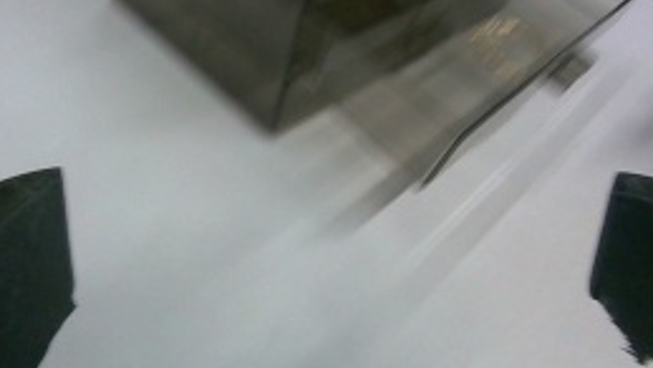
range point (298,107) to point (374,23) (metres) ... 0.051
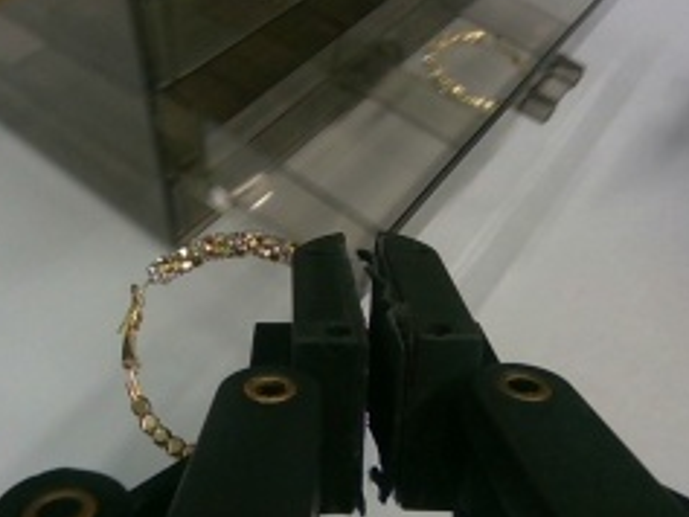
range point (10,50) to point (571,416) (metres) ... 0.218
